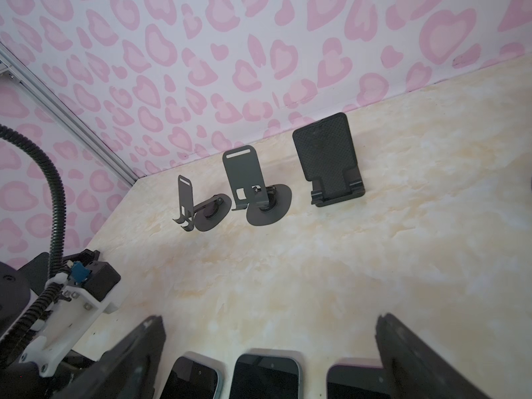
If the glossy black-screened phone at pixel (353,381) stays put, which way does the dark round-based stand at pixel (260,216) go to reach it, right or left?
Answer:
right
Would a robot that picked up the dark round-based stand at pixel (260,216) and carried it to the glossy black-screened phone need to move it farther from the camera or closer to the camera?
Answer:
closer
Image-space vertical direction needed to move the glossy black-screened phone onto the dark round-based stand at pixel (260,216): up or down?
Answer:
up
